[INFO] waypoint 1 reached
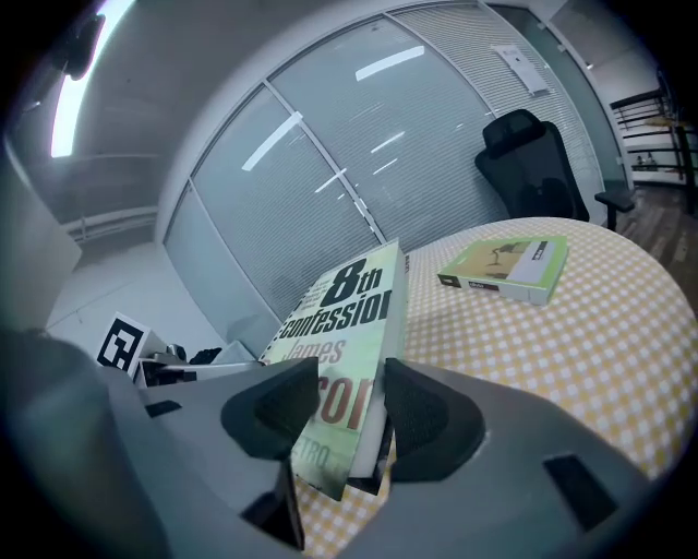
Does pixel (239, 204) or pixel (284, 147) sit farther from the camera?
pixel (239, 204)
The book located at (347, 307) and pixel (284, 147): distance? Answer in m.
1.233
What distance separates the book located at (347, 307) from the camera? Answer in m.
0.139
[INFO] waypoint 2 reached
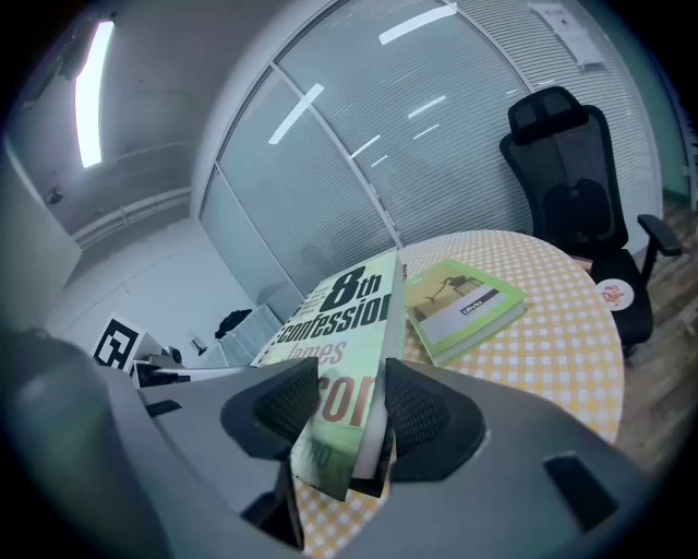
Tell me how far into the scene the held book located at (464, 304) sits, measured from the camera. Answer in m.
0.222
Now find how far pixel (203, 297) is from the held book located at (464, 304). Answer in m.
2.727
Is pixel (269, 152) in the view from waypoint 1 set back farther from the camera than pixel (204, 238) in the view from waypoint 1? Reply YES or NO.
NO
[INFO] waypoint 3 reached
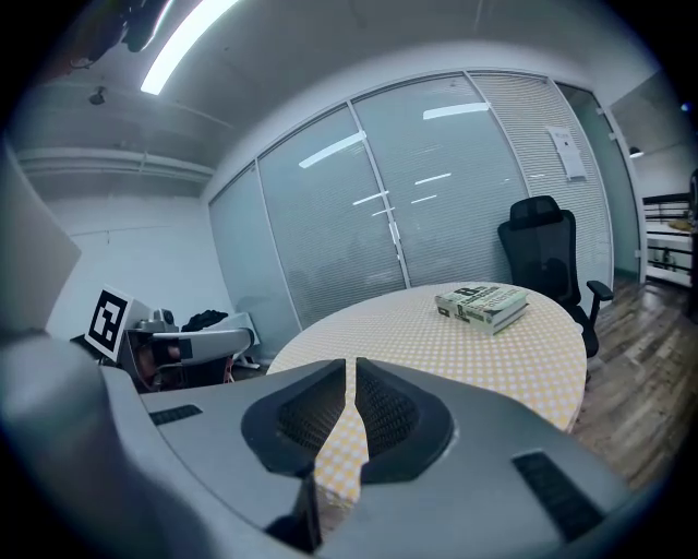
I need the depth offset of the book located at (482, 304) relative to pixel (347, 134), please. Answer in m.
-0.721
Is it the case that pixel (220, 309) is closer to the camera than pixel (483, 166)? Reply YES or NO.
NO
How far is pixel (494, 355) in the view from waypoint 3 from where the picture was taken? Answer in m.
0.259
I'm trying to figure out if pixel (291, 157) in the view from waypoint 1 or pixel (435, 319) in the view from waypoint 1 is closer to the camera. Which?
pixel (435, 319) in the view from waypoint 1
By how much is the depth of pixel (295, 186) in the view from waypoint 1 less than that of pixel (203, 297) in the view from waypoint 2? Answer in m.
0.861
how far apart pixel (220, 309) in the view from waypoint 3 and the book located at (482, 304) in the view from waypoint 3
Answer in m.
2.572
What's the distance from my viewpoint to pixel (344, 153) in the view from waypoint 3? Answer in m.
1.138
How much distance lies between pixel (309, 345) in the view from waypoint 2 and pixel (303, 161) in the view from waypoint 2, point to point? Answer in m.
1.194
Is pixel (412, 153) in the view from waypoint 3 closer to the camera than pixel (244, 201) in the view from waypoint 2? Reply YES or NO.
YES
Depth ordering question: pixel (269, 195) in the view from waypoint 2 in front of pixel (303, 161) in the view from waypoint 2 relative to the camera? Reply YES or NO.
NO
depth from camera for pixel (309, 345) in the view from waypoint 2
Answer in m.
0.138
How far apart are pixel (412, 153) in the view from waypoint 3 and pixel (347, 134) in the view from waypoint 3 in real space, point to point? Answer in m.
0.556
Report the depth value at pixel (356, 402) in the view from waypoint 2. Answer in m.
0.088
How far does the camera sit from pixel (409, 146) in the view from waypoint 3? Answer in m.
0.982
